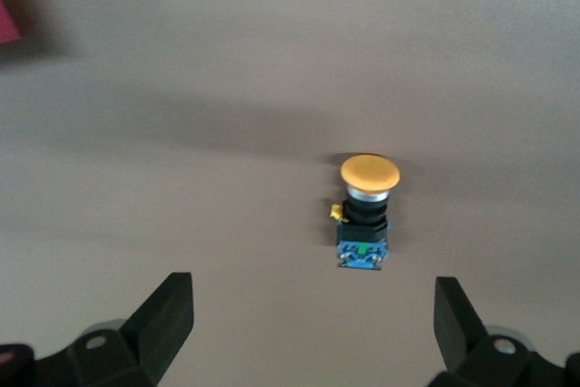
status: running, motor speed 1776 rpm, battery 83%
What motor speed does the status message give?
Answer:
1776 rpm
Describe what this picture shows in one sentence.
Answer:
A push-button switch with a yellow-orange cap and a blue base lies on a plain grey surface, with two black gripper fingers at the bottom of the view and a bit of something pink in the top left corner.
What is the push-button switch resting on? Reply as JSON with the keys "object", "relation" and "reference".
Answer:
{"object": "push-button switch", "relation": "on", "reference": "plain grey surface"}
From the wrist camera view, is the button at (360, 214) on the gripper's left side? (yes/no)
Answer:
no
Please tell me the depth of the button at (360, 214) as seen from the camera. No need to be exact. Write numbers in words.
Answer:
eleven inches
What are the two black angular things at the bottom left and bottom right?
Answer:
They are the fingers of the gripper.
